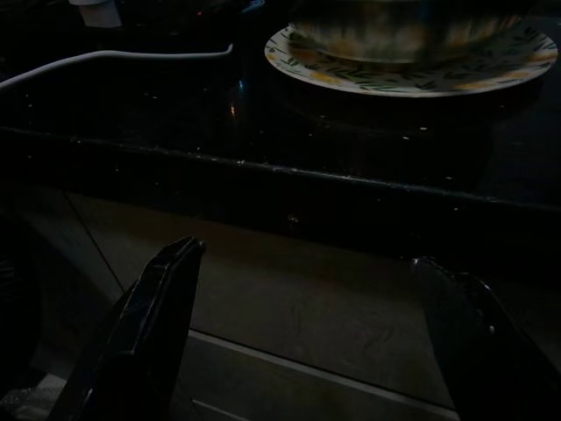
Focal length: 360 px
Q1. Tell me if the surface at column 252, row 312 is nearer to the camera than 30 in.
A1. Yep.

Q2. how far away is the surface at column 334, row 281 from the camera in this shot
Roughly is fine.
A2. 9 in.

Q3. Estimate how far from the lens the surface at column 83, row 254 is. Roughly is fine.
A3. 13 in.

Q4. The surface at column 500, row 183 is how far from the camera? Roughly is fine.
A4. 6 in.

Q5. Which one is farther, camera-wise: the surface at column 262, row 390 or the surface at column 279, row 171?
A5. The surface at column 262, row 390.

